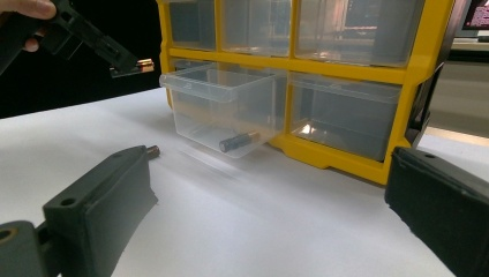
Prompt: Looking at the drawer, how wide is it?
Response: 13.9 cm.

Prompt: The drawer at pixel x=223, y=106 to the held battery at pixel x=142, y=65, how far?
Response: 12.3 cm.

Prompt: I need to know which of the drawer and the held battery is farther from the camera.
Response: The held battery.

